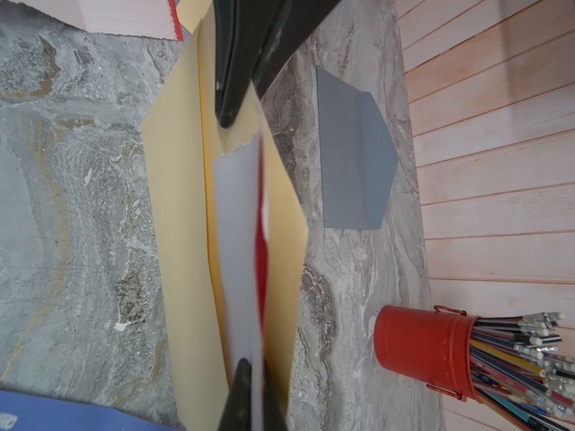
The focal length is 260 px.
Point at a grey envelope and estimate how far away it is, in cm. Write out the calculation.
Pixel: (359, 161)
Edge pixels: (355, 88), (362, 229)
Apparent size = √((362 − 355)² + (229 − 88)²) = 141 px
True size ≈ 22.4 cm
Distance = focal length × true size ÷ apparent size = 260 × 22.4 ÷ 141 = 41.3 cm
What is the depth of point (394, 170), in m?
0.48
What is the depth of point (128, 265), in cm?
21.1
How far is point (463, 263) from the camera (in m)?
0.50
